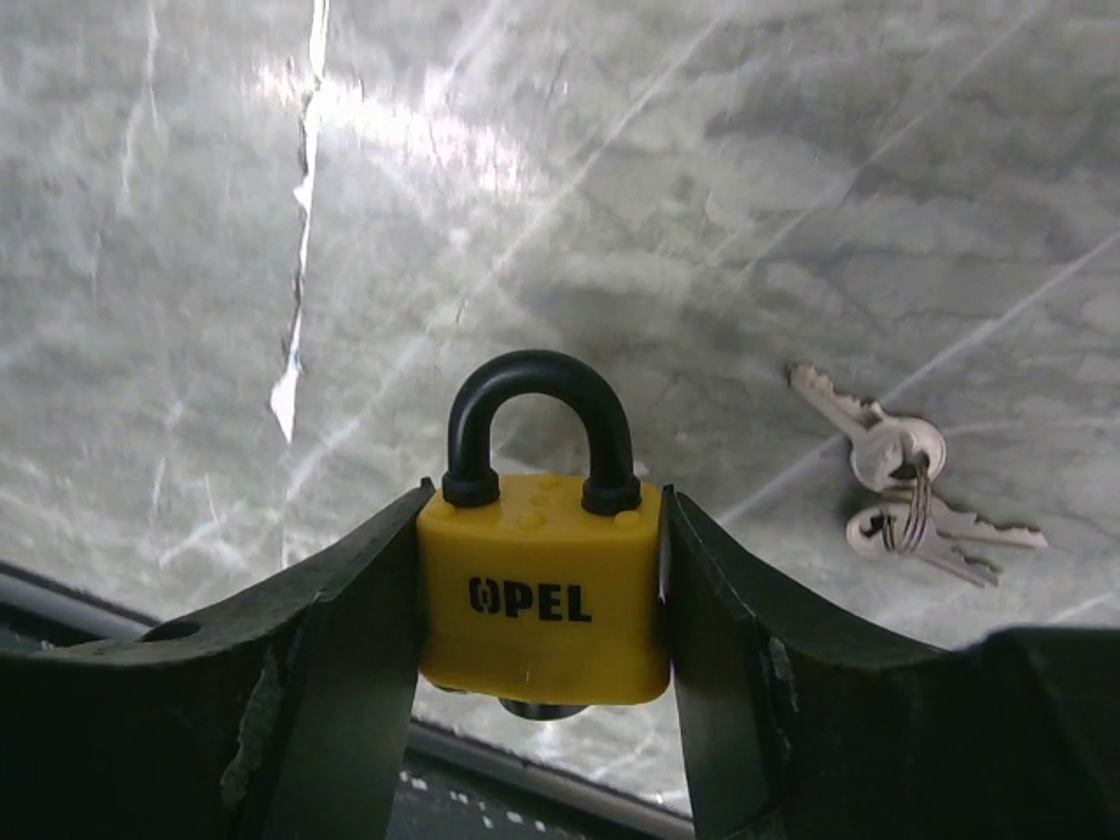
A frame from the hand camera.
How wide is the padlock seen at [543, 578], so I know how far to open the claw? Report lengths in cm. about 4.2cm
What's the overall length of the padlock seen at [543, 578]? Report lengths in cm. about 6.3cm
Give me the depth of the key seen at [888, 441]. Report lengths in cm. about 14.5cm
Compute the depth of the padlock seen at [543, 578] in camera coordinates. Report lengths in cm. about 11.8cm
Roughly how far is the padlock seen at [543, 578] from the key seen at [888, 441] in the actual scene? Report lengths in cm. about 8.0cm
